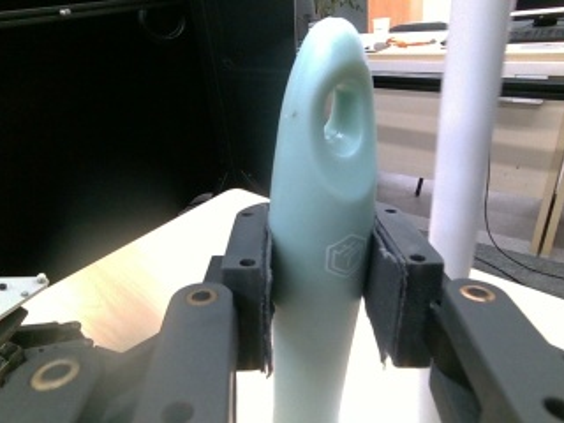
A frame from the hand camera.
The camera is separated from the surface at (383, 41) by 1.6m.
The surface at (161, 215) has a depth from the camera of 1.7m.
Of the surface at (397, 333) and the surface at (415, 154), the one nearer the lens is the surface at (397, 333).
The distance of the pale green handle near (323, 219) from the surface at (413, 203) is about 1.9m.
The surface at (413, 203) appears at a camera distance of 1.9m.
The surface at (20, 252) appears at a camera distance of 1.3m.
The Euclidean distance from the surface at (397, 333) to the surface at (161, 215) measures 1.8m.
